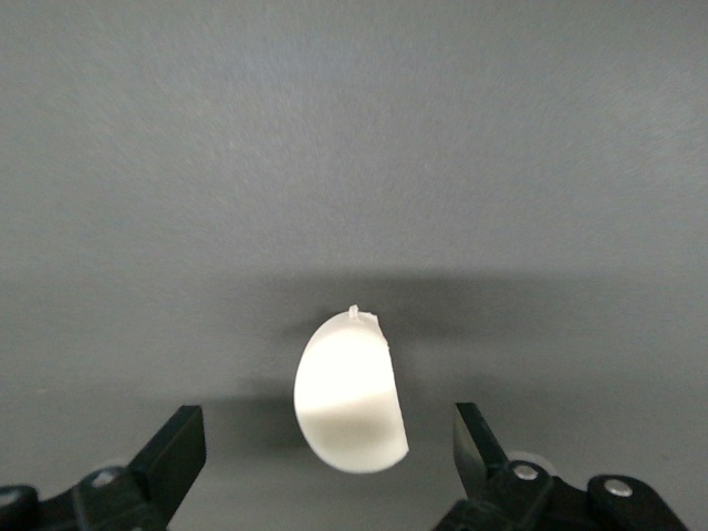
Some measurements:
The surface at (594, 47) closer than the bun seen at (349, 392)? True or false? false
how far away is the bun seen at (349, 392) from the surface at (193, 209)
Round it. roughly 10 cm
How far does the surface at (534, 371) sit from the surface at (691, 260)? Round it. Roughly 9 cm in a straight line.
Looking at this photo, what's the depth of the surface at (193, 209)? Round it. The surface at (193, 209) sits about 19 cm away.
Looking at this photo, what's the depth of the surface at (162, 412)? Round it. Maybe 20 cm.
